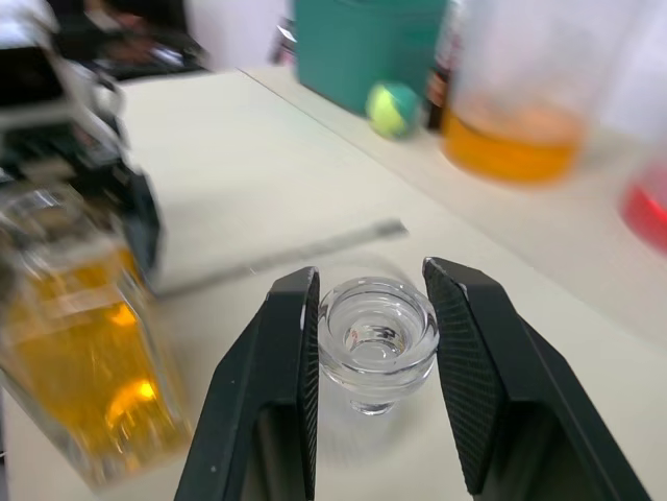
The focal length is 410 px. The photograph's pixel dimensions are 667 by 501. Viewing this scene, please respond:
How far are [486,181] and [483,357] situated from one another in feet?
1.51

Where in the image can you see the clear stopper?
(377, 333)

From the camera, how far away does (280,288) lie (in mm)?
79

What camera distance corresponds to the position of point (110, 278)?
154mm

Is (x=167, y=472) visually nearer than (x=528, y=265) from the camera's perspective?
Yes

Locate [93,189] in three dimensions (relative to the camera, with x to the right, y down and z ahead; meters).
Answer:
(-0.115, -0.027, 0.196)

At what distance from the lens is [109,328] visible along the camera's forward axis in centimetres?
15.9

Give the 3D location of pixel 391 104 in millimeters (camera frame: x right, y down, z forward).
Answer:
(75, -181, 525)

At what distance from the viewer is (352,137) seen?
1.801 feet

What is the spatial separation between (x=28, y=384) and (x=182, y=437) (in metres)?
0.09

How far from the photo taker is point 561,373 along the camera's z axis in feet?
0.20

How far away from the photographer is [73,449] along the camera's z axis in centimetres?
18.4

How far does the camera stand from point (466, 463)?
0.07 m

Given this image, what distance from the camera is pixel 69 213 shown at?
15.9 centimetres

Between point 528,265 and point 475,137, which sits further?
point 475,137

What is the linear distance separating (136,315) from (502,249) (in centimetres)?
31.8

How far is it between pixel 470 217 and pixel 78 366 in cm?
36.0

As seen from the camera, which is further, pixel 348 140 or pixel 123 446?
pixel 348 140
